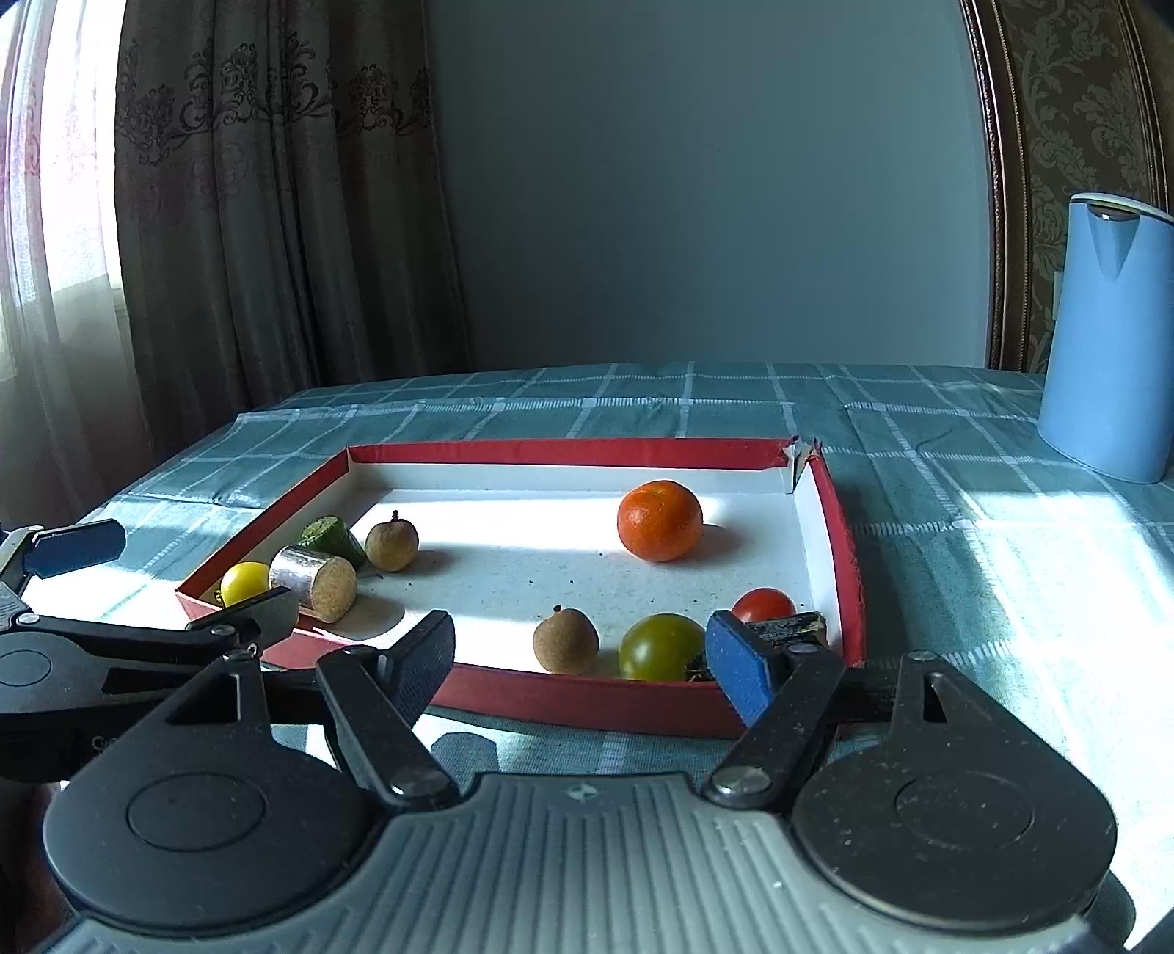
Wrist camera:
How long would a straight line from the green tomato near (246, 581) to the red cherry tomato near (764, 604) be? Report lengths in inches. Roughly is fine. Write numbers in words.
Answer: Ten inches
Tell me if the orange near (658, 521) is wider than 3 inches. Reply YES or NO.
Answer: NO
